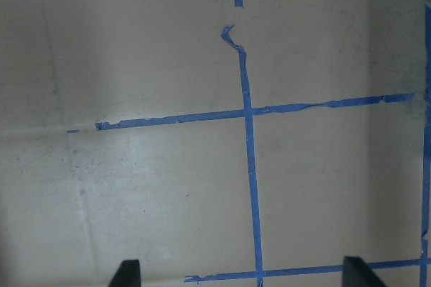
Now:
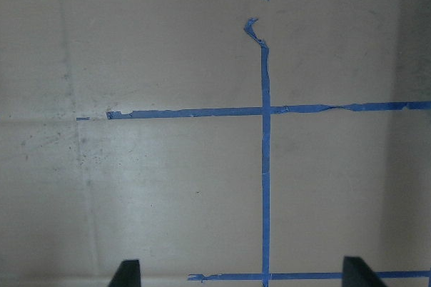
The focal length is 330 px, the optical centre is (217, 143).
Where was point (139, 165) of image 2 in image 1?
[130, 172]
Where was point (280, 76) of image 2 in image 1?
[258, 78]
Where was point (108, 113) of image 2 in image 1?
[97, 125]
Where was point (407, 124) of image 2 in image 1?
[385, 117]
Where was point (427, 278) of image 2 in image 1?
[418, 266]
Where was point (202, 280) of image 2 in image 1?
[198, 282]
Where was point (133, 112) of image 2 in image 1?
[121, 122]
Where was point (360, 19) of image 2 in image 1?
[331, 19]
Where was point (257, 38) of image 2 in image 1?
[235, 44]
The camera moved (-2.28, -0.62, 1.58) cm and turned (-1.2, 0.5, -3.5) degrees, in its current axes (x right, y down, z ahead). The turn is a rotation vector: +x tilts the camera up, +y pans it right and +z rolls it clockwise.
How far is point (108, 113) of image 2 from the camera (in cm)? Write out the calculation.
Match in image 1: (97, 125)
Lens distortion: small
Without the rotation = (97, 125) rotated by (1.2, -0.5, 3.5) degrees = (95, 111)
Shift in x = 95 − 108 = -13 px
Pixels from centre = 95 − 217 = -122 px
Depth = (focal length × move right − pixels from centre × move ahead) / shift = (330 × (-2.28) − (-122) × 1.58) / (-13) = (-752.4 − (-192.76)) / (-13) = -559.64 / (-13) = 43.0 cm
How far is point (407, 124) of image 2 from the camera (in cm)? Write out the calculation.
Match in image 1: (385, 117)
Lens distortion: small
Without the rotation = (385, 117) rotated by (1.2, -0.5, 3.5) degrees = (383, 120)
Shift in x = 383 − 407 = -24 px
Pixels from centre = 383 − 217 = 166 px
Depth = (focal length × move right − pixels from centre × move ahead) / shift = (330 × (-2.28) − 166 × 1.58) / (-24) = (-752.4 − 262.28) / (-24) = -1014.68 / (-24) = 42.3 cm
